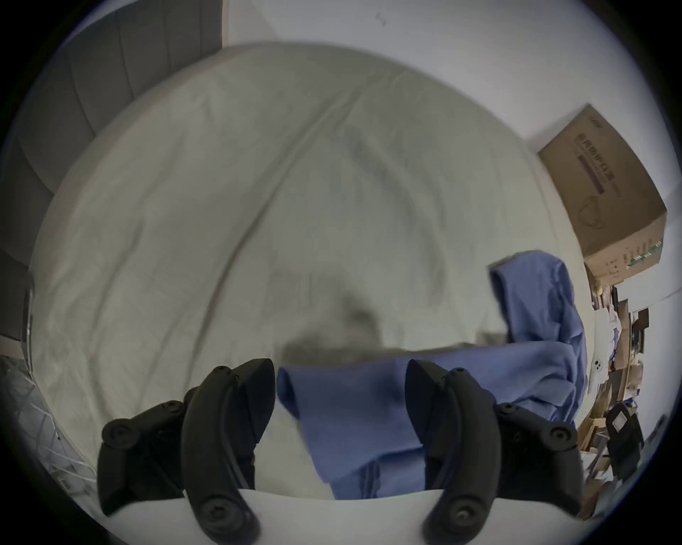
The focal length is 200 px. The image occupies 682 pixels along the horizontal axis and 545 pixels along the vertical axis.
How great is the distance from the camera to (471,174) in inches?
8.16

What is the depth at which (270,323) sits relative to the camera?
0.362 ft

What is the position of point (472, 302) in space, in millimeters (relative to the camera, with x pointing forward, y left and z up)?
(147, -111, -25)

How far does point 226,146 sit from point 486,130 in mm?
512

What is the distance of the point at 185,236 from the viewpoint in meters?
0.11

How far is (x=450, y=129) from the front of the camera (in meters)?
0.24

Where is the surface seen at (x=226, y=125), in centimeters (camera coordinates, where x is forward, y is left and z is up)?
(15.0, 12.0, 15.4)

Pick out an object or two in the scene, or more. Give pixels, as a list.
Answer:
- shirt (368,404)

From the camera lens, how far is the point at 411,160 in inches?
7.19

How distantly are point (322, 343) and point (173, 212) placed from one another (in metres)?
0.15

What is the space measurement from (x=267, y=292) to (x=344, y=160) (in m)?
0.13

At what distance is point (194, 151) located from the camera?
0.437ft

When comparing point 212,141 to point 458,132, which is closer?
point 212,141

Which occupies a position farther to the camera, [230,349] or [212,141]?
[212,141]

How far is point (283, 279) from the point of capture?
0.393 feet

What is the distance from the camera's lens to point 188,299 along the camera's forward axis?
10.2cm

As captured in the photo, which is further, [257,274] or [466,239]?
[466,239]

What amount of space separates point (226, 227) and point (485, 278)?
0.720 ft
